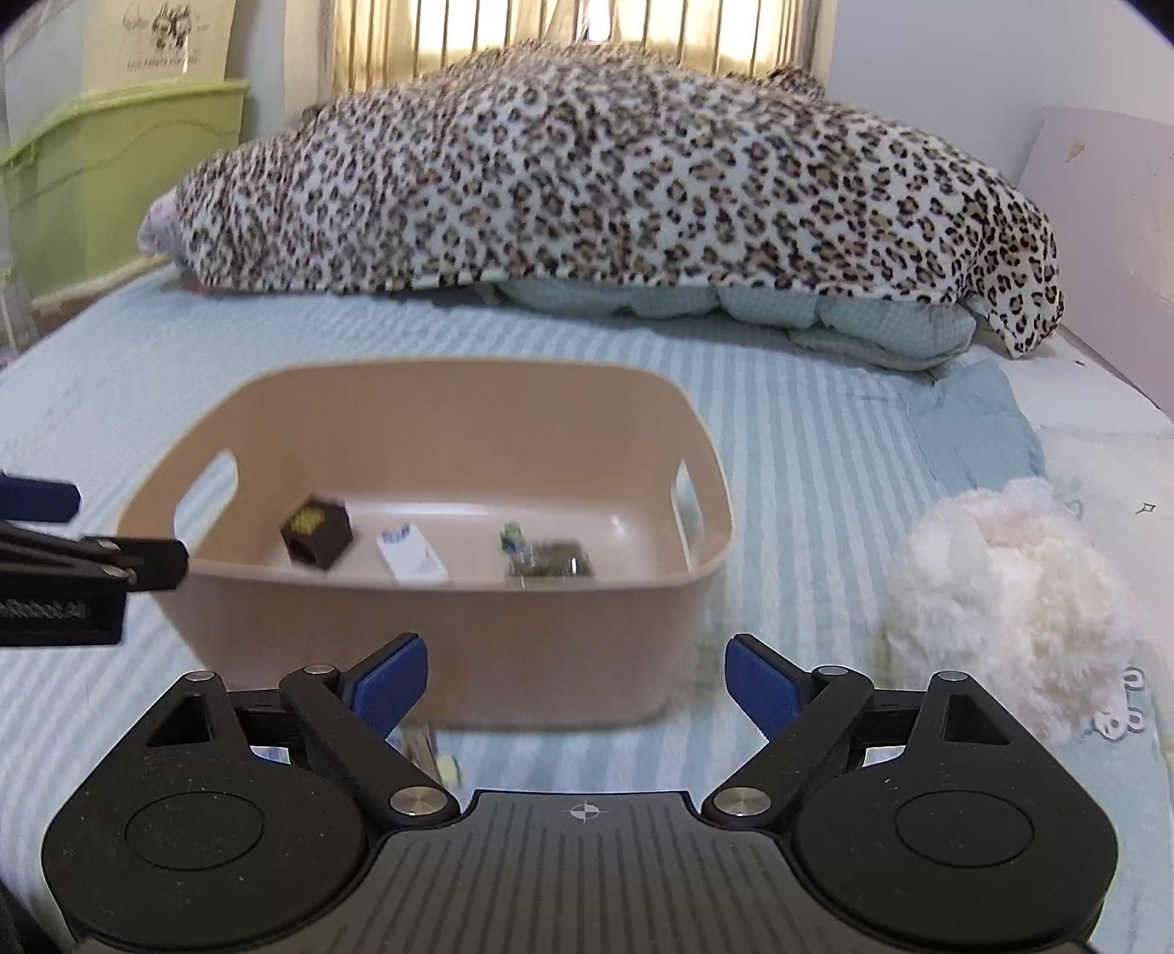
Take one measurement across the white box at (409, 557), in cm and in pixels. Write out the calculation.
Actual span ≈ 3.1 cm
Edges: (389, 570), (431, 545)
Apparent span = √((431 - 389)² + (570 - 545)²) = 49 px
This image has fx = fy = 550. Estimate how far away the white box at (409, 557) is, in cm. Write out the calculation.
Depth = focal length · actual span / apparent span = 550 · 3.1 / 49 = 34.8 cm
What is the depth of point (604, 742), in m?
0.26
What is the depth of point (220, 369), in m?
0.54
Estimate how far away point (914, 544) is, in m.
0.24
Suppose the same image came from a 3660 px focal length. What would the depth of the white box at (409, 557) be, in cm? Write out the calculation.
Depth = focal length · actual span / apparent span = 3660 · 3.1 / 49 = 231.6 cm
